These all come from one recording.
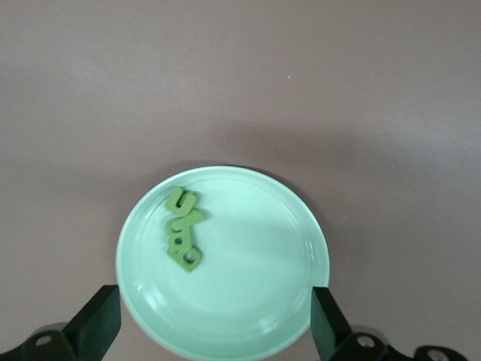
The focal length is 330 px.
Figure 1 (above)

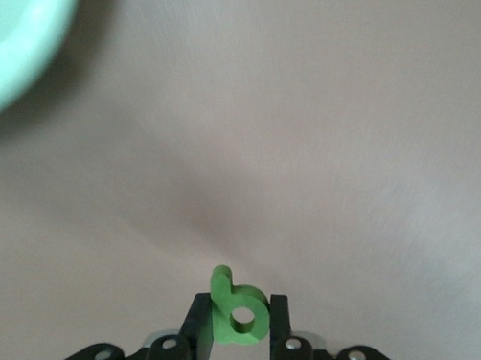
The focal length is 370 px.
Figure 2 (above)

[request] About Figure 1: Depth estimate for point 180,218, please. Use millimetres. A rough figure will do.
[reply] 310 millimetres
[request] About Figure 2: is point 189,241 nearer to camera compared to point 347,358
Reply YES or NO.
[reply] NO
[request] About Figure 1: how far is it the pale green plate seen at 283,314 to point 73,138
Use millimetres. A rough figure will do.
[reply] 272 millimetres
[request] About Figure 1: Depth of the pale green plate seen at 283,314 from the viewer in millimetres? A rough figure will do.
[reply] 330 millimetres
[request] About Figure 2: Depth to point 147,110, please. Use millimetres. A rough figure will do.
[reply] 202 millimetres
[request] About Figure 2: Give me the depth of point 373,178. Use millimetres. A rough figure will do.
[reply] 200 millimetres
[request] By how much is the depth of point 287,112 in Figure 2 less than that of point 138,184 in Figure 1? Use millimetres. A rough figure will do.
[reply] 123 millimetres
